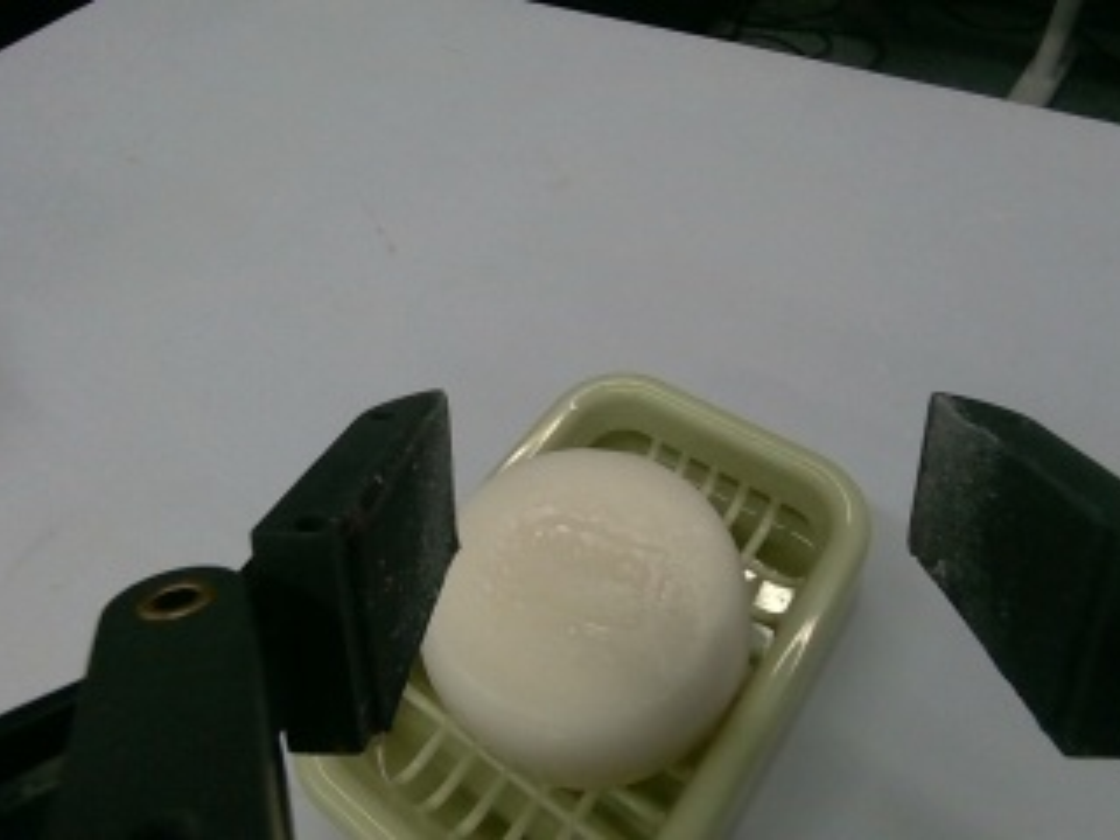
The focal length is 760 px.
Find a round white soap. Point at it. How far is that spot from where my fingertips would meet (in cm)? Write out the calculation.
Where the fingertips would meet: at (681, 478), depth ~ 11.2 cm
Round white soap: at (589, 614), depth ~ 14.2 cm
Forward = object depth - fingertip depth = 14.2 - 11.2 = 3.0 cm
Right of the fingertips ~ -1.5 cm
Down from the fingertips ~ 2.8 cm
Straight-line distance = sqrt(forward**2 + right**2 + down**2) = sqrt(3.0**2 + (-1.5)**2 + 2.8**2) = 4.4 cm
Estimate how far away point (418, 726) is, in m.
0.168
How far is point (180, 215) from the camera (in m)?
0.319
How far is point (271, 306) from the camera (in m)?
0.280
